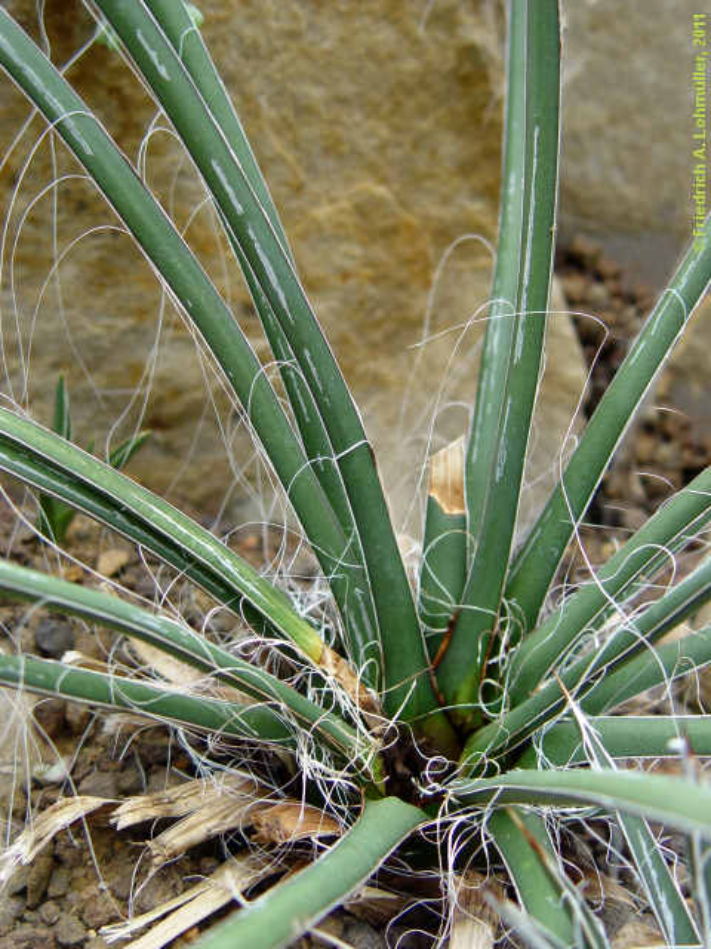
Can you estimate how wide the dried plant debris at x=292, y=823 actually is?
approx. 1.5 centimetres
What's the distance from my viewpoint to the dried plant debris at x=292, y=823?
approx. 51.1 centimetres
Estimate the camera's range to the small stone at x=39, y=877.
approx. 52.3 centimetres
how long is the small stone at x=39, y=877 actually, not in the image
approx. 2.3 centimetres
